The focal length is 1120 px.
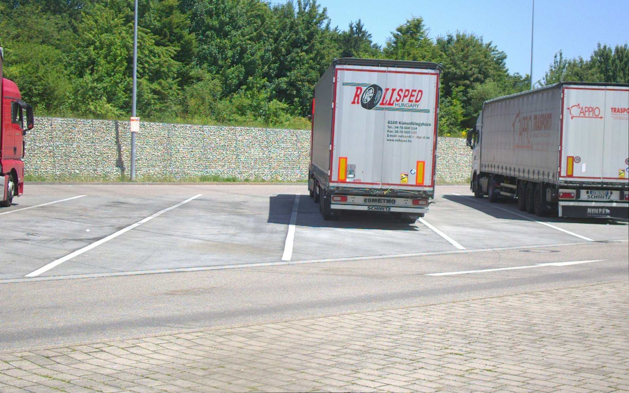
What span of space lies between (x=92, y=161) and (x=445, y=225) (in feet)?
73.6

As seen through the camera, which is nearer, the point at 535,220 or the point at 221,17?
the point at 535,220

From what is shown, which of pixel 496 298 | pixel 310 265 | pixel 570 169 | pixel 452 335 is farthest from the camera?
pixel 570 169

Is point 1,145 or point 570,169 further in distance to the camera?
point 570,169

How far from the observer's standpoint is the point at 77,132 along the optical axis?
46.8 metres

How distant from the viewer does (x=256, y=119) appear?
56667 millimetres

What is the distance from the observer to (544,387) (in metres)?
7.44

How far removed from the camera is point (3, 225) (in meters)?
23.5

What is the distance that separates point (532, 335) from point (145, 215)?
1901 centimetres

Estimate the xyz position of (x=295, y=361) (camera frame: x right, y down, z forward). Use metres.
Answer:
(-0.12, 1.22, 8.14)

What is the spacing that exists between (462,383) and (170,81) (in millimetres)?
46354

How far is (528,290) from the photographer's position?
558 inches

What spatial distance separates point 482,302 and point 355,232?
13.7 metres

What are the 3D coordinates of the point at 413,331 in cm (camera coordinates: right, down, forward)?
(88, 120, 972)

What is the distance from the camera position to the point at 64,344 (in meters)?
9.30

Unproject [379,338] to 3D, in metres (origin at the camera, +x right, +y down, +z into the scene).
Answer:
(0.55, 1.20, 9.28)

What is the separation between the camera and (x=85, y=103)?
50.0 m

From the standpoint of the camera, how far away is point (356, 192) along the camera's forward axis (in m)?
26.6

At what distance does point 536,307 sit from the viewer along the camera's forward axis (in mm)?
11599

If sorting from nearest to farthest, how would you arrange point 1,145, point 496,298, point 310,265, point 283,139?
point 496,298
point 310,265
point 1,145
point 283,139

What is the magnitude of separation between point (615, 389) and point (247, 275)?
9194 millimetres

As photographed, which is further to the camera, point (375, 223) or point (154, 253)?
point (375, 223)

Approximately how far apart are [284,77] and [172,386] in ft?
174
